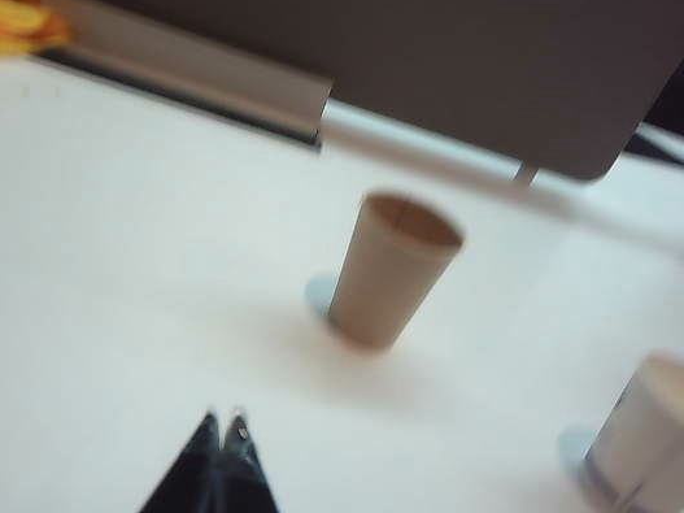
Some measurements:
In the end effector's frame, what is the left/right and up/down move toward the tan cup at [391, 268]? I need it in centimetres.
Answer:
7.8 to the right; 13.8 down
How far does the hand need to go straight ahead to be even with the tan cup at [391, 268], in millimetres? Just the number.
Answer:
243
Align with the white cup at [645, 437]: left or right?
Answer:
right
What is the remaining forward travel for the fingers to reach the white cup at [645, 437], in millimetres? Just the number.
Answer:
171
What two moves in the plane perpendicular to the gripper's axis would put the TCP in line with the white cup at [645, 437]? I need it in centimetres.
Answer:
21.9 to the right; 20.5 down
